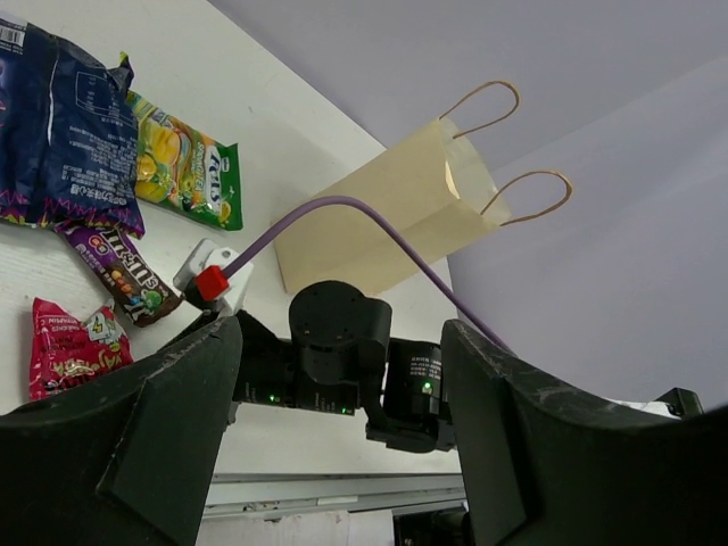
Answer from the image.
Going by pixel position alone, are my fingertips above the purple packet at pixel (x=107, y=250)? no
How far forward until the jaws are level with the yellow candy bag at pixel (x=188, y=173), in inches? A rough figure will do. 13 in
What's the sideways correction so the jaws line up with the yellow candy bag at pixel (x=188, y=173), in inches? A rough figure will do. left: 8 in
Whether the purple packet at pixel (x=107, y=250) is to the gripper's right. no
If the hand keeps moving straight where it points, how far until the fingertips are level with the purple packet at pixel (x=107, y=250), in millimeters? 205 mm
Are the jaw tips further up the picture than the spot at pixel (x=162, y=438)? yes
